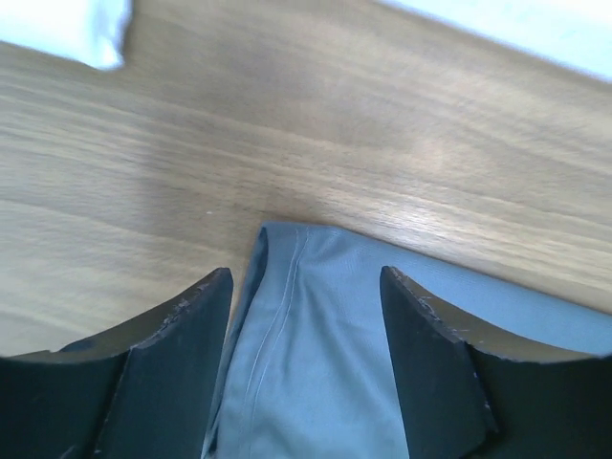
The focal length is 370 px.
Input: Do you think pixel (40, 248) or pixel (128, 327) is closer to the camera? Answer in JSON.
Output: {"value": "pixel (128, 327)"}
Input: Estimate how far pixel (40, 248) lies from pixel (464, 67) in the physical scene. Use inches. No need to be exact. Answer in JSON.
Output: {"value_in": 9}
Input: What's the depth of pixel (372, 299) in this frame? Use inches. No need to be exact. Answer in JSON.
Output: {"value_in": 8}
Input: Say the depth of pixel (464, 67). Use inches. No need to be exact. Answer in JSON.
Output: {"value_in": 8}
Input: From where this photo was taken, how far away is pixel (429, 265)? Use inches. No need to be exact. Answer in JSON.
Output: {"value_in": 8}
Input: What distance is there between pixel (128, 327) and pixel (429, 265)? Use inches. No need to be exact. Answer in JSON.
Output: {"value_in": 6}
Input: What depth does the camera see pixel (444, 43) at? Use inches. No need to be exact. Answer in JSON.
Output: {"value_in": 8}
